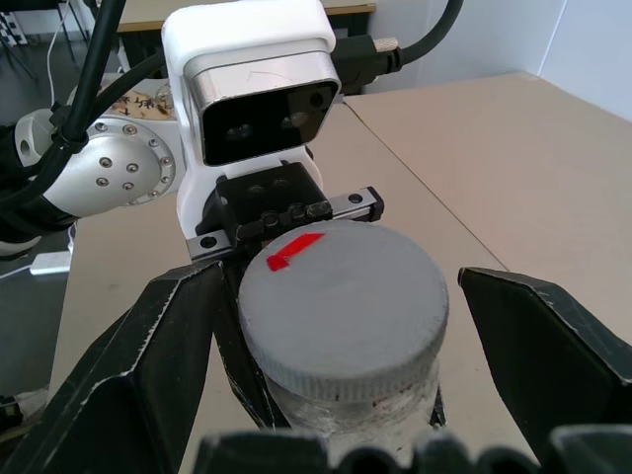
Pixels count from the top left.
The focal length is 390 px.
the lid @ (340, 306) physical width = 4.6 cm
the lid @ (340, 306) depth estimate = 8.5 cm
